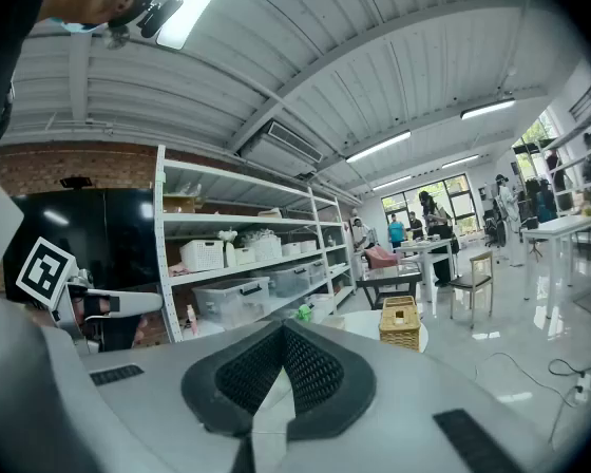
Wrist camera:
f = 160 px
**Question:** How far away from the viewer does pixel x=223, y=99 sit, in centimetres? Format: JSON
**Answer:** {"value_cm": 141.5}

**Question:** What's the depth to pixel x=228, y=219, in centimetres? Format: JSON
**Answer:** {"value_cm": 122.1}

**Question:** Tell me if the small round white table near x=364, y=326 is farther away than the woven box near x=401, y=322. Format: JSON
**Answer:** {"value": true}

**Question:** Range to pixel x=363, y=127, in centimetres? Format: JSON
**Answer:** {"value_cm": 239.7}

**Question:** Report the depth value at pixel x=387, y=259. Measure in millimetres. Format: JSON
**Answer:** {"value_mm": 2805}

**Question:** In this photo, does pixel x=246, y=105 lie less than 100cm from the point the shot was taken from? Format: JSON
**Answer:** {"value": false}

